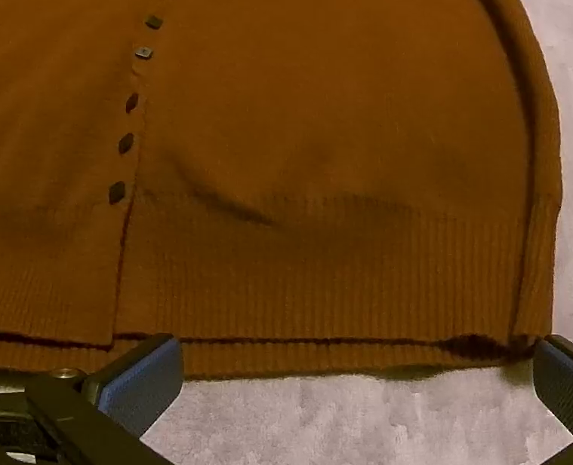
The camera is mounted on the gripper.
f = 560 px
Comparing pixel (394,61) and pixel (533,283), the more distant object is pixel (394,61).
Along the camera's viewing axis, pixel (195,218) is 25.0 centimeters out.
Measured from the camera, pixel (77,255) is 25.1 centimeters away.
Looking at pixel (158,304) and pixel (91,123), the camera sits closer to pixel (158,304).
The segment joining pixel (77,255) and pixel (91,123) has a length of 7.7 centimeters.
